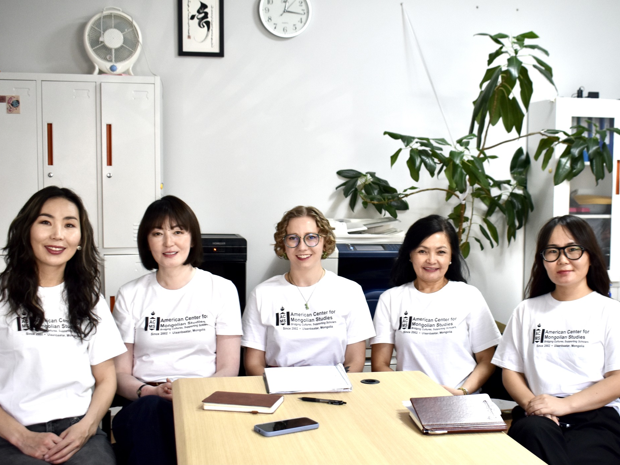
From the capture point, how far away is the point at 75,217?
66.5 inches

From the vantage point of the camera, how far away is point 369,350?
10.4ft

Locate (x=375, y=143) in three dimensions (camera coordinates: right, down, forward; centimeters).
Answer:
(45, -62, 372)

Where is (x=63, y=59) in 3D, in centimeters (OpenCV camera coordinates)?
(-154, -108, 333)

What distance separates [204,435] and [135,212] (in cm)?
217

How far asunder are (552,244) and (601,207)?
2090mm

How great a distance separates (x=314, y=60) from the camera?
3614mm

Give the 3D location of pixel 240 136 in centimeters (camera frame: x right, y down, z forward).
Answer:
(-46, -64, 356)

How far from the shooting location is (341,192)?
369 centimetres

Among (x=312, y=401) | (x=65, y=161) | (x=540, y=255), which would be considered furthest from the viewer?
(x=65, y=161)

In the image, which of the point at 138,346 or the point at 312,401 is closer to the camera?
the point at 312,401

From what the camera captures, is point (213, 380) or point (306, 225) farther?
point (306, 225)

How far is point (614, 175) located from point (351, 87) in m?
1.83

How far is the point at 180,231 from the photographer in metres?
1.96

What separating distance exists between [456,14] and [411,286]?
2.44 meters

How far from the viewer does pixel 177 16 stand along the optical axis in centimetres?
343

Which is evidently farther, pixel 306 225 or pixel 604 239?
pixel 604 239

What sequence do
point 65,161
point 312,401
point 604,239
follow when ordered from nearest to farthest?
point 312,401
point 65,161
point 604,239

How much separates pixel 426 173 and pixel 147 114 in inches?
74.7

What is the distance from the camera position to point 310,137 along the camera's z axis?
3647 mm

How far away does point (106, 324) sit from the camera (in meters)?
1.69

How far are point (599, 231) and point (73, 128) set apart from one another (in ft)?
11.1

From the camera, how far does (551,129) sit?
11.4 feet
